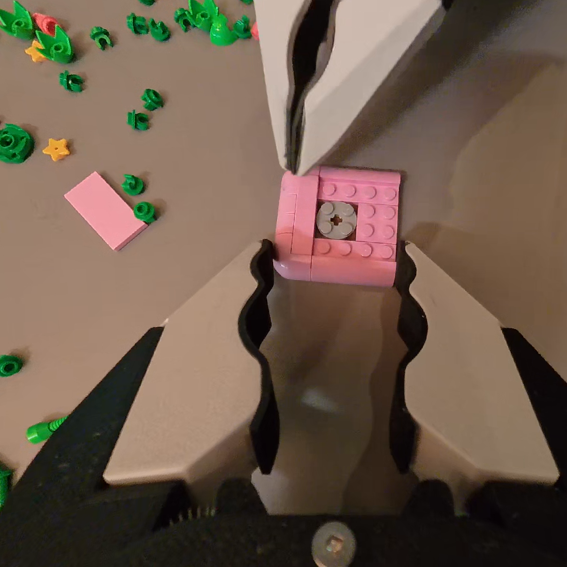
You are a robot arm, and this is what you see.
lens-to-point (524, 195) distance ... 5.8 in
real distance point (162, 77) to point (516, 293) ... 7.0 in
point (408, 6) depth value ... 3.6 in
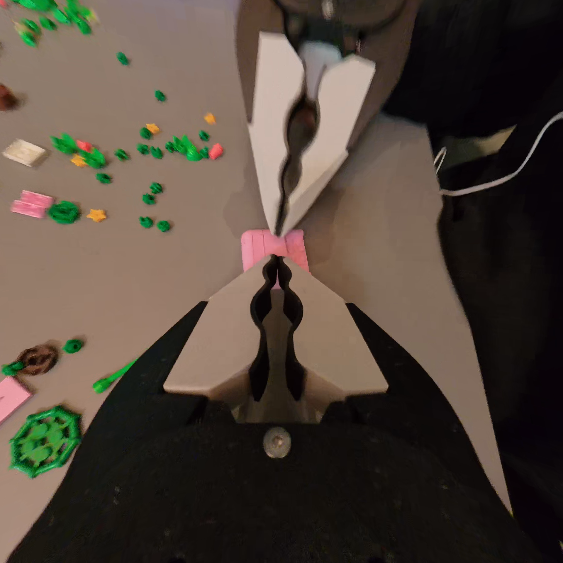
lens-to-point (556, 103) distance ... 7.5 in
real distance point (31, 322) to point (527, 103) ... 18.0 in
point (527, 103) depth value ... 9.5 in
